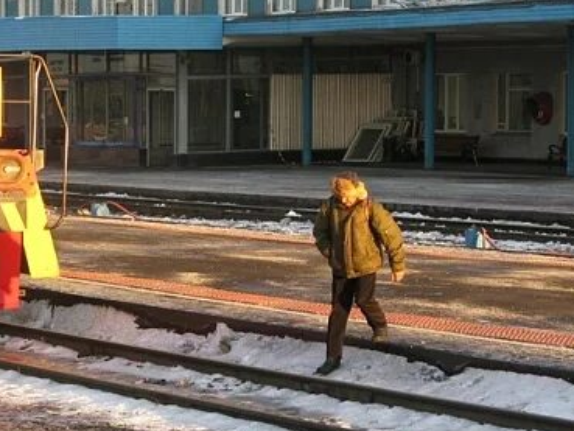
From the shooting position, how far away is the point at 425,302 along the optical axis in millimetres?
15761

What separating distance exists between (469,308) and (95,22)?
31.4 metres

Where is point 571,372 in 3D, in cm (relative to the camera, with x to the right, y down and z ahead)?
(195, 108, 1131)

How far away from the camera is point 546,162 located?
44.9m

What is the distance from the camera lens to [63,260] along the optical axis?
64.5 feet

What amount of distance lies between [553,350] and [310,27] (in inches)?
1185

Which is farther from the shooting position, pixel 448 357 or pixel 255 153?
pixel 255 153

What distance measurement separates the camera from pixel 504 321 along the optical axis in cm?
1464

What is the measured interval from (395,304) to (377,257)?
3468 millimetres

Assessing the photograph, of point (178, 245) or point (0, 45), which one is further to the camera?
point (0, 45)

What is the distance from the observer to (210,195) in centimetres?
3066

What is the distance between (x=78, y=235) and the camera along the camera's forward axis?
23.1 meters

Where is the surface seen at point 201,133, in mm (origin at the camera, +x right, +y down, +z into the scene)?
(-2528, -2435, 48118)

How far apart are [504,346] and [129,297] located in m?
4.22

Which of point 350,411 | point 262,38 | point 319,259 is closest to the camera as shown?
point 350,411

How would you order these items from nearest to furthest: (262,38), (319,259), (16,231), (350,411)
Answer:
(350,411) → (16,231) → (319,259) → (262,38)

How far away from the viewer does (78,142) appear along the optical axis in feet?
165

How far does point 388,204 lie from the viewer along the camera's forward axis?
28.0 m

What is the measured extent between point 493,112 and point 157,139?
9.76m

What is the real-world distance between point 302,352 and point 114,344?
1.50m

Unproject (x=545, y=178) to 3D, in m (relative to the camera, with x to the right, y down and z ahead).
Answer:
(5.98, -0.86, 38.35)

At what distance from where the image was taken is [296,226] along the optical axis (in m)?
25.3

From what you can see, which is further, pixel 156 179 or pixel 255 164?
pixel 255 164
